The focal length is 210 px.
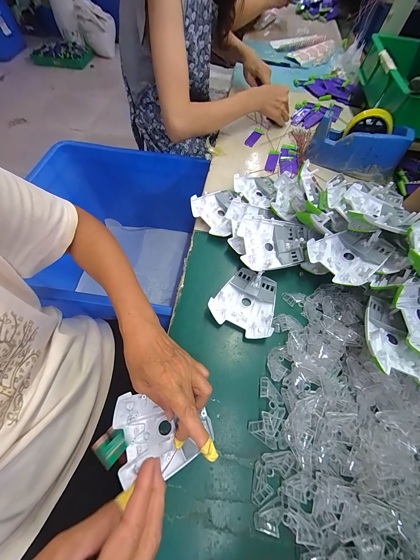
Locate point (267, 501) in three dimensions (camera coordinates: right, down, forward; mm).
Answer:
(66, 253, 242)

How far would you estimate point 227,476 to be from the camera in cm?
25.4

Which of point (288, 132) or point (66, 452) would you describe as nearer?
point (66, 452)

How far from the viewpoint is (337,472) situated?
0.818 feet

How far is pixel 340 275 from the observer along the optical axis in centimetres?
32.8

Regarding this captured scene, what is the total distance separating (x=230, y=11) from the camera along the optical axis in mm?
570

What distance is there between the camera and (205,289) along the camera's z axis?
1.213ft

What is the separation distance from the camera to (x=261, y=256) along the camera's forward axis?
37.1 cm

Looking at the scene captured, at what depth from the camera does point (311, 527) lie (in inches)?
8.89

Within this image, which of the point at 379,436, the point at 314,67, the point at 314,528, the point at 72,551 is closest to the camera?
the point at 72,551

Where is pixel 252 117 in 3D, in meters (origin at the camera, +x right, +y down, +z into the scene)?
(0.129, -0.492, 0.641)

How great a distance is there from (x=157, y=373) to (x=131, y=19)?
29.48 inches

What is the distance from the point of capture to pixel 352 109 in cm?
66.9

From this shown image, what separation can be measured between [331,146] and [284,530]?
2.218ft

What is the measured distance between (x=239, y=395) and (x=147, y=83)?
2.536 feet

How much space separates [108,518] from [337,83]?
1146 millimetres

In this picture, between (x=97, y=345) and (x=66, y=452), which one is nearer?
(x=66, y=452)

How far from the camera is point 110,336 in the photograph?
0.437 meters

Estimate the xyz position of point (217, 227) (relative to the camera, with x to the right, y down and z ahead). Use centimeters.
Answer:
(1.5, -10.4, 41.9)

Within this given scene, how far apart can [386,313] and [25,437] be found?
50.3 cm

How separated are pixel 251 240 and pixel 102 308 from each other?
0.389m

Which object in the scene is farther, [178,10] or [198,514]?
[178,10]

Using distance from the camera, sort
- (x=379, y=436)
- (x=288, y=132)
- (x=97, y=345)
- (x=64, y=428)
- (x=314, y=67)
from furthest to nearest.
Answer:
(x=314, y=67), (x=288, y=132), (x=97, y=345), (x=64, y=428), (x=379, y=436)
